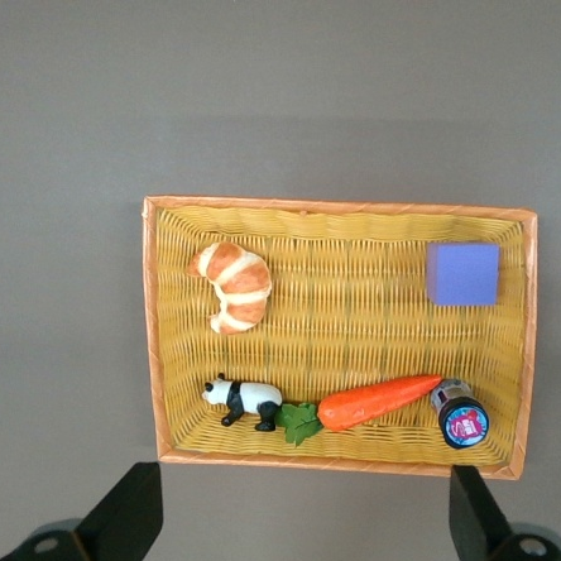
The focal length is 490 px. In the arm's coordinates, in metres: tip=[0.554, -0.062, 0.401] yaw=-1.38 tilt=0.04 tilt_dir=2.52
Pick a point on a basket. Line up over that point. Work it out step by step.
Basket: pixel (350, 321)
Where the gripper would land: (338, 322)
Gap right in the picture ≈ 0.015 m
Gap up in the picture ≈ 0.001 m
Picture right, in the arm's axes = (cos(yaw), sin(yaw)) = (cos(-1.38), sin(-1.38)) = (0.190, -0.982)
Picture up, in the arm's axes = (-sin(yaw), cos(yaw)) = (0.982, 0.190)
Move = gap right × picture right + gap up × picture up = 0.015 × (0.190, -0.982) + 0.001 × (0.982, 0.190) = (0.004, -0.015) m
New position = tip + move = (0.554, -0.062) + (0.004, -0.015) = (0.558, -0.077) m
Distance to move = √(0.004² + (-0.015)²) = 0.016 m
Lined up to begin with (within 0.02 m)? 0.016 < 0.02, so yes
